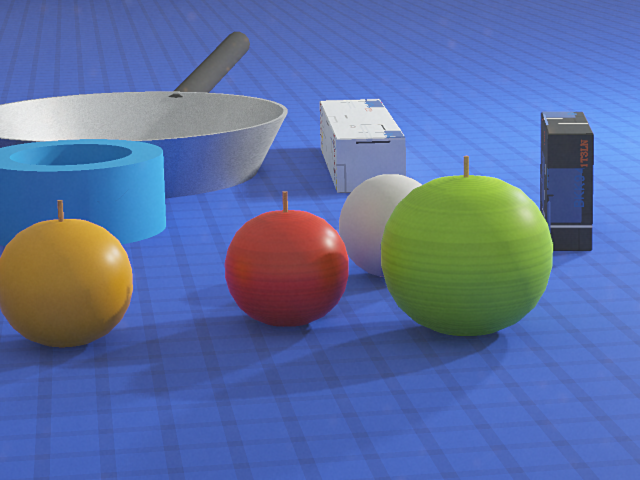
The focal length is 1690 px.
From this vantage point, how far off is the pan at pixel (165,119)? Roughly 52.6 in.
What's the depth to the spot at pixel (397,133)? Roughly 45.9 in.
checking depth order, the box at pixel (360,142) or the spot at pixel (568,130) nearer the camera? The spot at pixel (568,130).
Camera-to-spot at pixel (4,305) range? Roughly 31.2 in.
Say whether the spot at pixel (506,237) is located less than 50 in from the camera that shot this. Yes.
